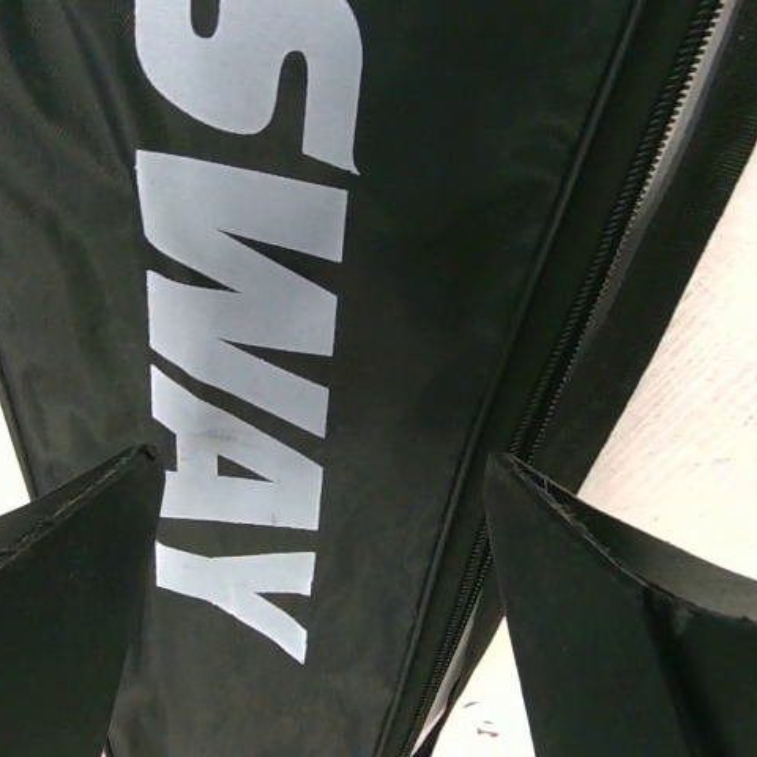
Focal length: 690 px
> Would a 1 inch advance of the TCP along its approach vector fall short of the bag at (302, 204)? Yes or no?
yes
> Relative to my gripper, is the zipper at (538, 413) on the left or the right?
right
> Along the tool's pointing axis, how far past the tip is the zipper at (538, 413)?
29 millimetres
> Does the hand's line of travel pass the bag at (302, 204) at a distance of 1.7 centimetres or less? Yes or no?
no
